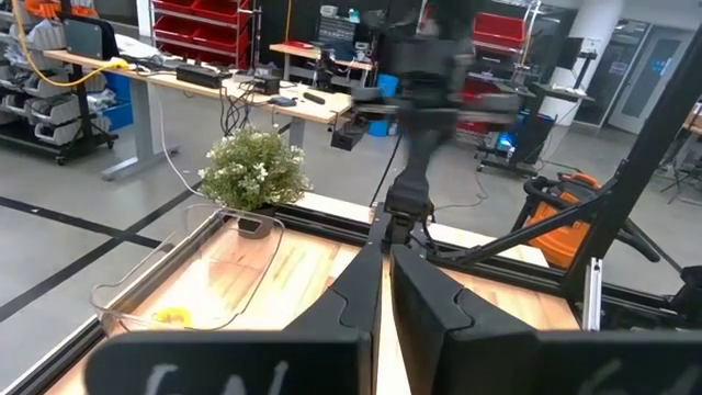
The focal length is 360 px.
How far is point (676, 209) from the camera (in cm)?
378.4
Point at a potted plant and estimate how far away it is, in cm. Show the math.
Position in the image: (255, 179)
Edges: (211, 160), (308, 183)
Span in the image = sqrt((308 - 211)^2 + (183 - 160)^2) = 100 px
True span ≈ 18.1 cm
Depth = focal length * true span / span in the image = 360 * 18.1 / 100 = 65.2 cm
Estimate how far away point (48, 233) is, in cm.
186.2
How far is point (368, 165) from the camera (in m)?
3.437
